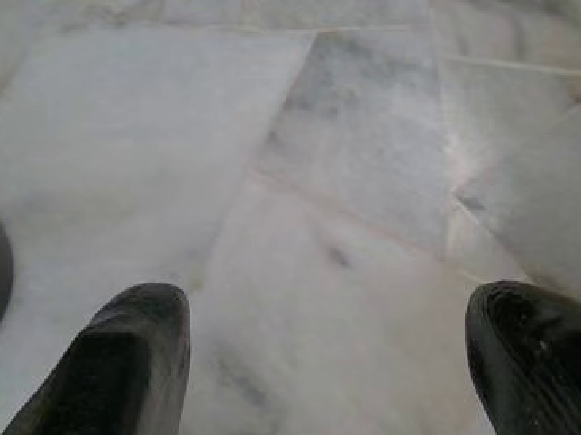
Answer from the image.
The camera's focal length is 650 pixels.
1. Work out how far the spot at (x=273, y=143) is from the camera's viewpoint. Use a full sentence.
In this image, the depth of the spot at (x=273, y=143) is roughly 71.5 centimeters.
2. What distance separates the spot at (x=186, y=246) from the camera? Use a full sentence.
From where the picture was taken, the spot at (x=186, y=246) is about 68.1 centimeters away.
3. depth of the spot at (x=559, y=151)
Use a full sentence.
Seen from the camera, the spot at (x=559, y=151) lies at a depth of 73.9 centimeters.
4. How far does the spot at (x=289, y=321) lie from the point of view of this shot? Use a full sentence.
The spot at (x=289, y=321) is at a depth of 66.9 centimeters.
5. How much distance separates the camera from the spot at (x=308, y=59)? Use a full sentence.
The range from the camera to the spot at (x=308, y=59) is 74.1 centimeters.
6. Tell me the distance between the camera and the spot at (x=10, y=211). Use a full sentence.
The camera is separated from the spot at (x=10, y=211) by 68.1 centimeters.
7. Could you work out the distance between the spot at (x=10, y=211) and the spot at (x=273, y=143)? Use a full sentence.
The segment joining the spot at (x=10, y=211) and the spot at (x=273, y=143) has a length of 29.7 centimeters.
